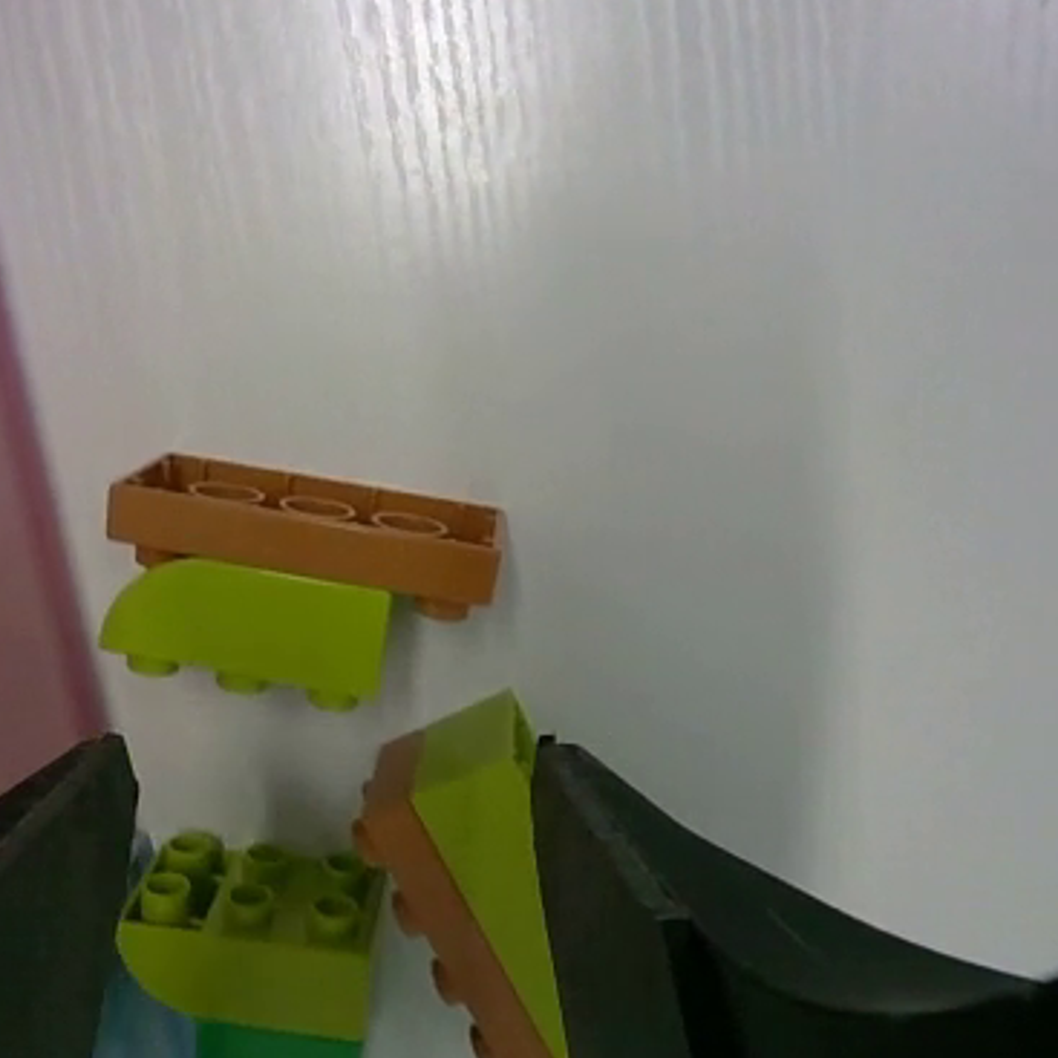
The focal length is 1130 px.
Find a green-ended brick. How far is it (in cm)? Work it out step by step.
Pixel: (263, 629)
Edges: (113, 606), (380, 654)
Apparent size = √((380 - 113)² + (654 - 606)²) = 271 px
Real size ≈ 4.5 cm
Depth = focal length · real size / apparent size = 1130 · 4.5 / 271 = 18.8 cm
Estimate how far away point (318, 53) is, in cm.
18.6
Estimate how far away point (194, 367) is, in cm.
20.5
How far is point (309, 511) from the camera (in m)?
0.198
